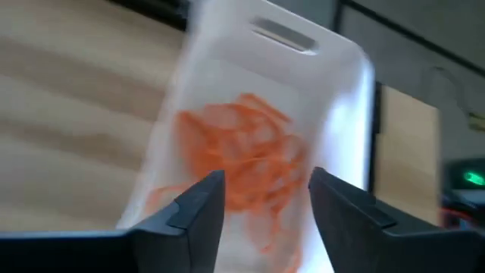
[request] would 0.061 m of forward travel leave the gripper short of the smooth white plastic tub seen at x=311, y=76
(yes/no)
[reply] yes
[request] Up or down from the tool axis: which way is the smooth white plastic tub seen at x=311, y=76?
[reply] up
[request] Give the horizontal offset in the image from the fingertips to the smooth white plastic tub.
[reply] right: 0.049 m
